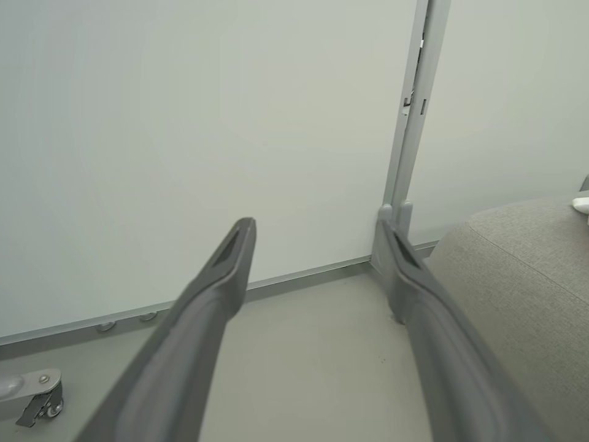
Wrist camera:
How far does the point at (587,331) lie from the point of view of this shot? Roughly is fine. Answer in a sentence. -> The photo places the point at (587,331) at a depth of 33 cm.
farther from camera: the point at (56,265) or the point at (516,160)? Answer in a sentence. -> Seen from the camera, of the point at (56,265) and the point at (516,160) the further one is the point at (516,160).
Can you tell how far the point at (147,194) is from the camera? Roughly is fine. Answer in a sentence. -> The photo places the point at (147,194) at a depth of 53 cm.
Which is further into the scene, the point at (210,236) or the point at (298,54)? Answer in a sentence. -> Between the point at (210,236) and the point at (298,54), the greater distance from the camera belongs to the point at (210,236).
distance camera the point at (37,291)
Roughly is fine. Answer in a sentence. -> The z-distance from the camera to the point at (37,291) is 54 cm.
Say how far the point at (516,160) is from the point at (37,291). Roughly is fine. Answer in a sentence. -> The point at (516,160) and the point at (37,291) are 119 cm apart.
